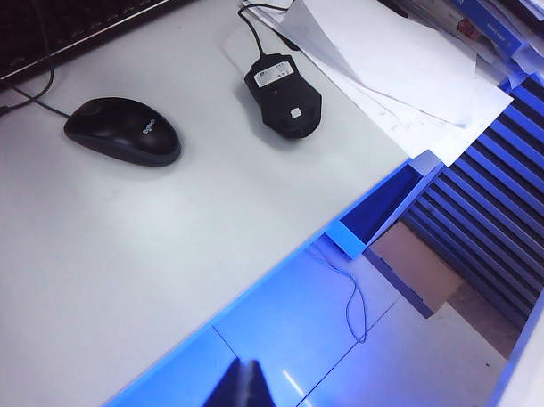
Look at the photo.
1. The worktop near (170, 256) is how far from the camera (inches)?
14.4 inches
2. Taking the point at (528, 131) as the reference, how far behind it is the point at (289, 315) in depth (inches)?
7.9 inches
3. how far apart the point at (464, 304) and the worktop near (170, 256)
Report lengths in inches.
46.7 inches
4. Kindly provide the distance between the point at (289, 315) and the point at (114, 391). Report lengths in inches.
34.9 inches
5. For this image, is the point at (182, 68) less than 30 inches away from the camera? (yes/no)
yes
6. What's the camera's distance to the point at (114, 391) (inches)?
11.8 inches
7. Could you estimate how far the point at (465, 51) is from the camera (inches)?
25.6 inches
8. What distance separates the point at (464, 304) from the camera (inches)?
50.3 inches
